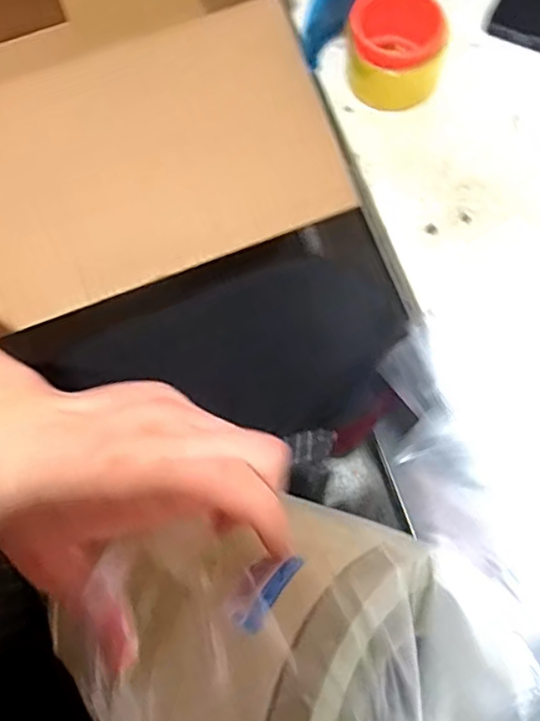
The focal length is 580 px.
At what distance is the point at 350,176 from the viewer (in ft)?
1.686

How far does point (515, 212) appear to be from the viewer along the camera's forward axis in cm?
48.8

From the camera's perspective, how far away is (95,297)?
49.8 centimetres

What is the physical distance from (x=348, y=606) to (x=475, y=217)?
38.7cm

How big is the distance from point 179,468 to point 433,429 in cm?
13.4

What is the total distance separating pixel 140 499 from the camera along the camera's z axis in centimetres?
22.5

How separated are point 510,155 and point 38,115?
414 mm

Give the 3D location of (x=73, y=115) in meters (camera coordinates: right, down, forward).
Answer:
(-0.169, -0.213, 0.510)

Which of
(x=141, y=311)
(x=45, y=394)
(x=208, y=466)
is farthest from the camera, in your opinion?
(x=141, y=311)

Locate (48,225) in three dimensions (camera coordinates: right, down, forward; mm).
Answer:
(-194, -118, 515)

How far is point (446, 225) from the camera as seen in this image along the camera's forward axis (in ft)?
1.603

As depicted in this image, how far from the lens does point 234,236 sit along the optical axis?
508mm

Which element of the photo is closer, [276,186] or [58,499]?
[58,499]

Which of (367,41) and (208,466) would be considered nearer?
(208,466)

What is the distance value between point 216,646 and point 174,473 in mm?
66

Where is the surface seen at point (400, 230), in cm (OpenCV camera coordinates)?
(11.2, -11.1, 48.8)

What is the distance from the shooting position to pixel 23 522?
242mm

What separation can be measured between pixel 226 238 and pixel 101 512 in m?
0.326

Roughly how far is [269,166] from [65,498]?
0.371 m

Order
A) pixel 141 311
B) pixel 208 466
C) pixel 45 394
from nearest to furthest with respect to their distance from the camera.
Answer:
pixel 208 466, pixel 45 394, pixel 141 311

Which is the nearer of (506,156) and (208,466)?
(208,466)

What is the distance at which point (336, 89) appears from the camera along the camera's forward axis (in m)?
0.536

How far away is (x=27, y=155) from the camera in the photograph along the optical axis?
20.19 inches
